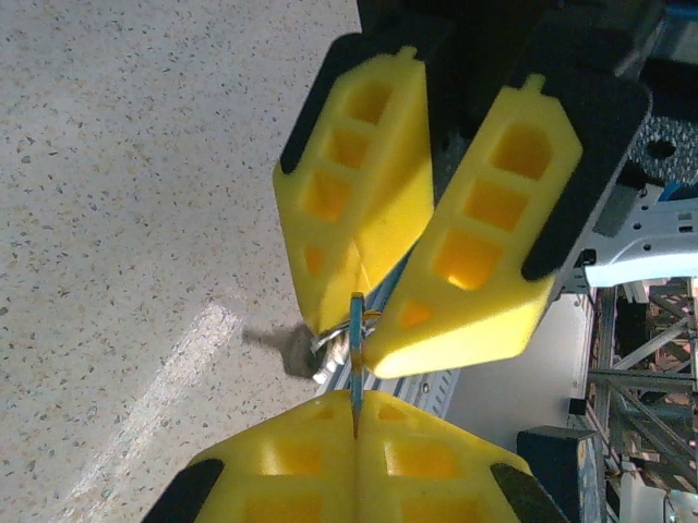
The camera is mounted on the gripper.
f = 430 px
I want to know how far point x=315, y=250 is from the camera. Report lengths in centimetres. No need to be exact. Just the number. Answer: 9
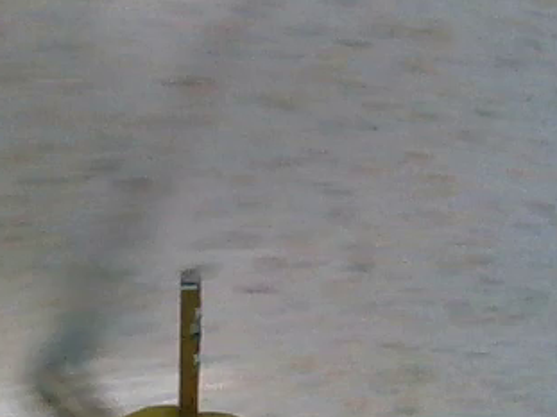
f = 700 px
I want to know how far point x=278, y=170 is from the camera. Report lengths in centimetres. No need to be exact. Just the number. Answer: 13
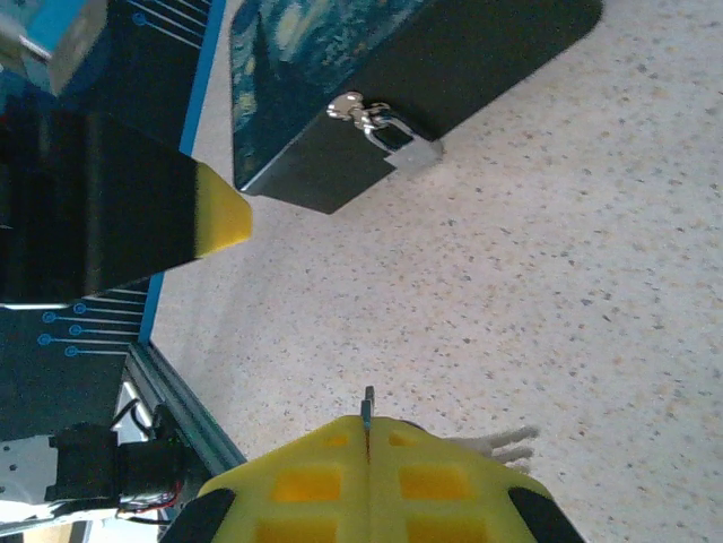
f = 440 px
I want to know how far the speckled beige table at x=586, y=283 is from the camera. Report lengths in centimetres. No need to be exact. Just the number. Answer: 21
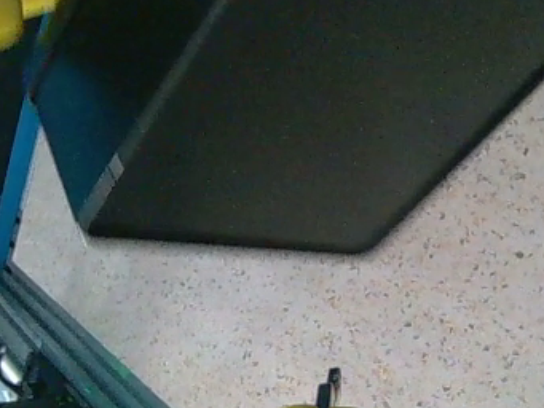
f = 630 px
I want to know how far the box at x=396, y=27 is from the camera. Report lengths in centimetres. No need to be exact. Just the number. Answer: 21
